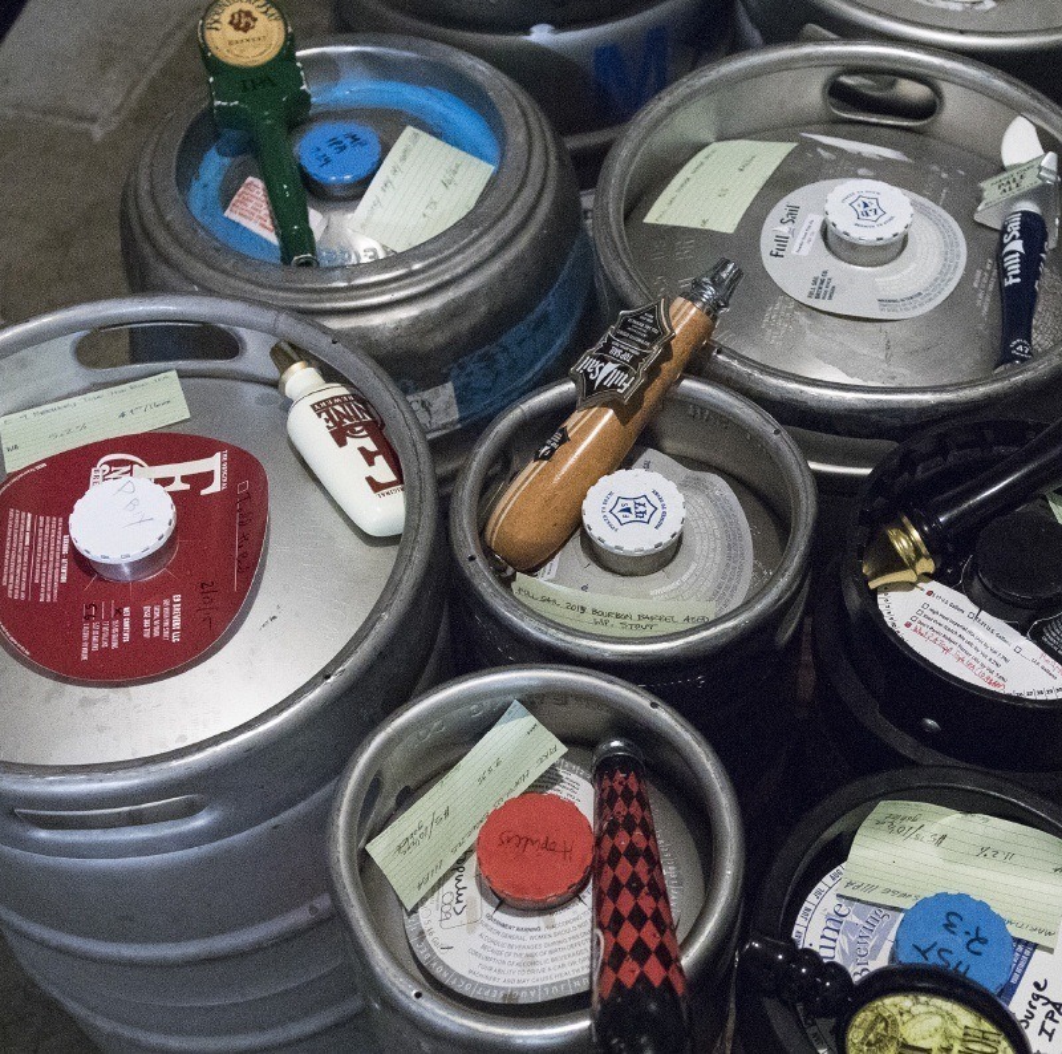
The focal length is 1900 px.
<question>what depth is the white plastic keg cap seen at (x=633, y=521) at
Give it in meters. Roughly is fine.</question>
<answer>~1.20 meters</answer>
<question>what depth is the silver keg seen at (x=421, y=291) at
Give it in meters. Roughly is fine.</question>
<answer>~1.31 meters</answer>
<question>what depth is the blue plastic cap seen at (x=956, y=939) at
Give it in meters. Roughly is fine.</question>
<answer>~1.10 meters</answer>
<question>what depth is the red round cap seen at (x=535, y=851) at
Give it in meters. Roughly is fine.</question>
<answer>~1.07 meters</answer>
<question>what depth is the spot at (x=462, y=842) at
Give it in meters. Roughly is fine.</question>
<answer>~1.10 meters</answer>
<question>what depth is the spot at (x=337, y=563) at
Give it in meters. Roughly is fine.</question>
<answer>~1.18 meters</answer>
